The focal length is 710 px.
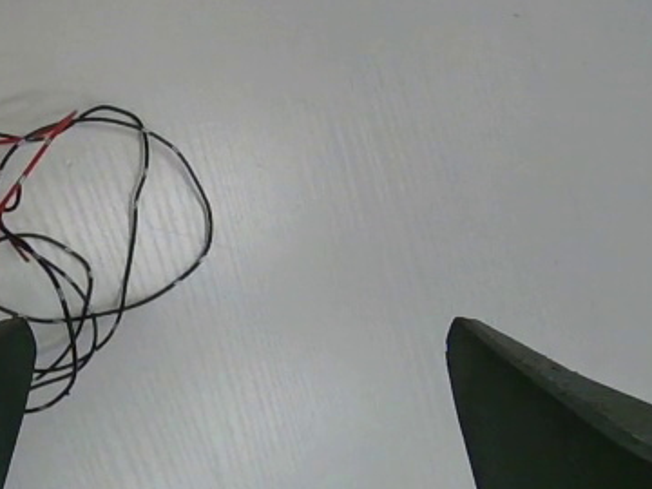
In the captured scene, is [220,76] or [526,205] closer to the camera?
[220,76]

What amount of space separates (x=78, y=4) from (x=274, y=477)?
0.200 meters

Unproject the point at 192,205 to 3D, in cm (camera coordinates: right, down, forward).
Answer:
(-5.2, -1.5, 27.3)

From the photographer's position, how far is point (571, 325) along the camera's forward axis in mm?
368

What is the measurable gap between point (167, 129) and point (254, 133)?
36mm

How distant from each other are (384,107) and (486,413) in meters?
0.205

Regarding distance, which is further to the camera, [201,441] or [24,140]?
[201,441]

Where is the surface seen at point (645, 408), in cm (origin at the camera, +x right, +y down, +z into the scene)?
(4.3, 2.2, 10.1)

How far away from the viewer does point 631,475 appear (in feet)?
0.274

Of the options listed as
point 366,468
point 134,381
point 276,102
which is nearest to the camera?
point 134,381

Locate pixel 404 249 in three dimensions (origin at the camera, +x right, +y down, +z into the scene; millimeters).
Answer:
(34, 2, 320)

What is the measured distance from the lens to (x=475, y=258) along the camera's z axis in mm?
339

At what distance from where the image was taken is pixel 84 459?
253 millimetres

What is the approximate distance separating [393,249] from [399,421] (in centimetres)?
7.6

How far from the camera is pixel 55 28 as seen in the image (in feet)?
0.812

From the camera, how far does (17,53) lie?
0.791 feet

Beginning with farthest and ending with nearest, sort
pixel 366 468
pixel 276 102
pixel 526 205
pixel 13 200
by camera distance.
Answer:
pixel 526 205
pixel 366 468
pixel 276 102
pixel 13 200

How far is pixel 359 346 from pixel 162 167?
11.4 cm

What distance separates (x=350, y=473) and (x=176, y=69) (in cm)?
18.3

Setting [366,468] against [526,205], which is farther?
[526,205]

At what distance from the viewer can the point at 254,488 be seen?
28.6 cm

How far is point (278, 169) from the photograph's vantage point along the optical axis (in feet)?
0.952

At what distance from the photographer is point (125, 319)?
260mm
